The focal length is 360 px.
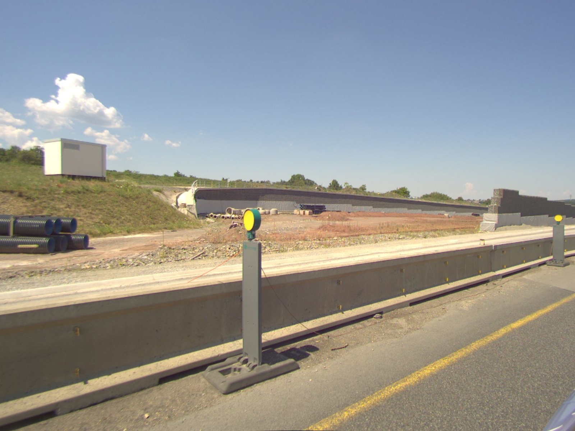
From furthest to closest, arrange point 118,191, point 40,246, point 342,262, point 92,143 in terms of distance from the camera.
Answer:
point 92,143, point 118,191, point 40,246, point 342,262

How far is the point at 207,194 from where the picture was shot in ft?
185

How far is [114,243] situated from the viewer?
60.8ft

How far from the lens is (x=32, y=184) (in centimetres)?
2420

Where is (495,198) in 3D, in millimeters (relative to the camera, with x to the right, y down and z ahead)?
(25399, -1995, 42672)

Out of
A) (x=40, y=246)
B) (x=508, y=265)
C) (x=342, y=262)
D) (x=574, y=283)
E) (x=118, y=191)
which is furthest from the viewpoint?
(x=118, y=191)

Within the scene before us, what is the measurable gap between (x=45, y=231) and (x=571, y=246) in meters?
20.8

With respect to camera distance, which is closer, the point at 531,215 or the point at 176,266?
the point at 176,266

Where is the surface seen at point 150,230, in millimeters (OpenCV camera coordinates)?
(-9744, 1018, 25801)

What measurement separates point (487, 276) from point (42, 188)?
2649 centimetres

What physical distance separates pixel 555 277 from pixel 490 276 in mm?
1990

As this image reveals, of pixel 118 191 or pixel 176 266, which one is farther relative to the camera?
pixel 118 191

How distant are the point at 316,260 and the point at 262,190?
60.0 metres

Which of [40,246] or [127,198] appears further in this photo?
[127,198]

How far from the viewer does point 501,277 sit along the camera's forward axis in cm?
799

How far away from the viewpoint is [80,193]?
84.9 ft

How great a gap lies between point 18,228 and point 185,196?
29.9 m

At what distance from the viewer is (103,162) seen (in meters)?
32.6

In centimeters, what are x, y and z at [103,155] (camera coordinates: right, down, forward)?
(-1647, -515, 3253)

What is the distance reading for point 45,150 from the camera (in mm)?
30594

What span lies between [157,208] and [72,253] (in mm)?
16382

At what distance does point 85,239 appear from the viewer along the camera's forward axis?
66.6 ft

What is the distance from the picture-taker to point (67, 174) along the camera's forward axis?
27129mm
